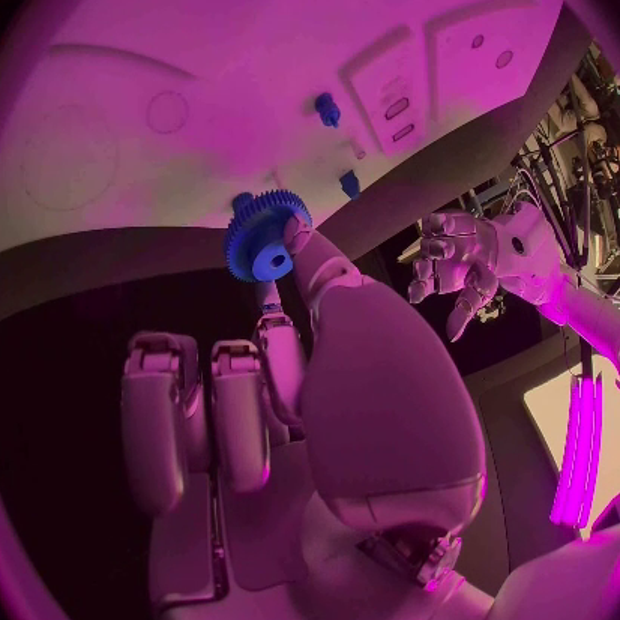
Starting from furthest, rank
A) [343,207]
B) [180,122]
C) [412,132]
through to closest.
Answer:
[343,207] > [412,132] > [180,122]

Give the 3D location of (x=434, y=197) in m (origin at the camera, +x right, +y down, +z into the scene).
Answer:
(0.308, -0.230, 0.422)

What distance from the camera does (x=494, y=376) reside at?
202.6 cm

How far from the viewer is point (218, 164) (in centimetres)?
12.7

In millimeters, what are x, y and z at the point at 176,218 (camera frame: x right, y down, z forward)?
(-116, -64, 149)

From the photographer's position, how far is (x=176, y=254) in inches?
7.86

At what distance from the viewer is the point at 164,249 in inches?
7.10

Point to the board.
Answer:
(192, 66)

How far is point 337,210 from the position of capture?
0.987 ft

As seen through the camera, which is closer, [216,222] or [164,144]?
[164,144]

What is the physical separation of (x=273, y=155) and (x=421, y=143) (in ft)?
0.599

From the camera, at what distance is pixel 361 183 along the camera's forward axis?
0.805ft

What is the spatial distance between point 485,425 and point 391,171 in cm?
238.8

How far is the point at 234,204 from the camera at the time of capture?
0.560 feet

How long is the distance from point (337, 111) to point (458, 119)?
178mm

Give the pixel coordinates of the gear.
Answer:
(261, 234)

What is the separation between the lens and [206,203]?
156mm

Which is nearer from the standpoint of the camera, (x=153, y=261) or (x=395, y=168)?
(x=153, y=261)

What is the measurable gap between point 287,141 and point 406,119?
0.110 metres
